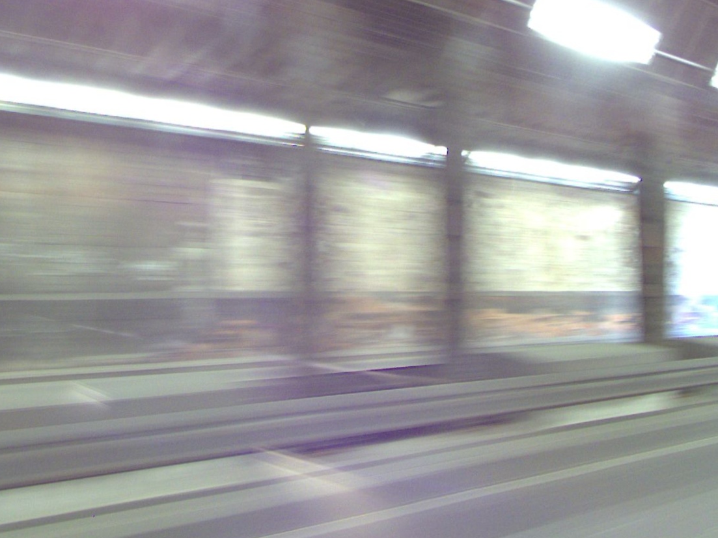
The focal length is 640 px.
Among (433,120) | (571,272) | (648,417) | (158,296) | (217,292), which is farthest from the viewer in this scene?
(571,272)

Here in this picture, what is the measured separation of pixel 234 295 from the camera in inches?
455

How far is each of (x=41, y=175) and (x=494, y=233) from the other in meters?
10.7

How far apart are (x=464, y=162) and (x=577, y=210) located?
13164mm

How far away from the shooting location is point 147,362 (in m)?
10.3

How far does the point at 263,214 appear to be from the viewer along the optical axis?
1210 centimetres

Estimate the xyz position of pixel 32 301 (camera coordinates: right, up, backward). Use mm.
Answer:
(-5007, -480, -9237)

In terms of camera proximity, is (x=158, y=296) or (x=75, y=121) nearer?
(x=75, y=121)

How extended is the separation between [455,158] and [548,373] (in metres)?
2.15

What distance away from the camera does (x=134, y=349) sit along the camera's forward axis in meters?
10.3

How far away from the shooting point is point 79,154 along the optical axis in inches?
384

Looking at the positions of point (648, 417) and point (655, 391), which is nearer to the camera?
point (648, 417)

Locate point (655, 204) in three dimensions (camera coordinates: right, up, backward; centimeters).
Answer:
(349, 74, -833)

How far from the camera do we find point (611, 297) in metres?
19.2

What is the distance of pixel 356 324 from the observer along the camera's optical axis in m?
13.4

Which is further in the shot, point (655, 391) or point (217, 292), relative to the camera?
point (217, 292)

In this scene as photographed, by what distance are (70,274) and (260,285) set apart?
363 centimetres

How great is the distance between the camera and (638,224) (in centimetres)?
844

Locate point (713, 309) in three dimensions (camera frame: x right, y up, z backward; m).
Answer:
(11.25, -1.26, -22.76)

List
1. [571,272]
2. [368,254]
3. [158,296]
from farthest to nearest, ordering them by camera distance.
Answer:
1. [571,272]
2. [368,254]
3. [158,296]

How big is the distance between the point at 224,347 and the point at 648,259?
22.0 feet

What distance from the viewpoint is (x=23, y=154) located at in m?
9.21

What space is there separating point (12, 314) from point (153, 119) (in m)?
3.81
